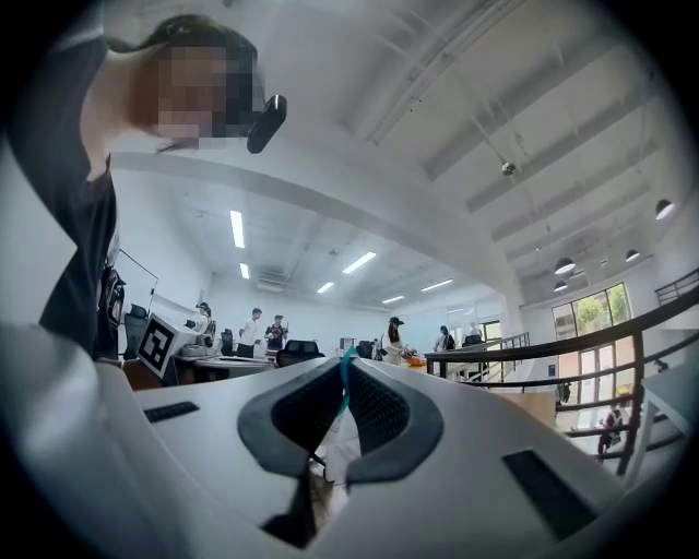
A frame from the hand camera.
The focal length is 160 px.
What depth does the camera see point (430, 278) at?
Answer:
6203 mm
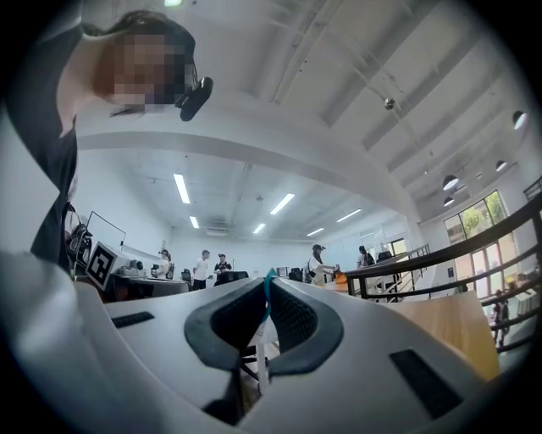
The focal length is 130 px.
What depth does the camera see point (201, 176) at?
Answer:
3198 mm
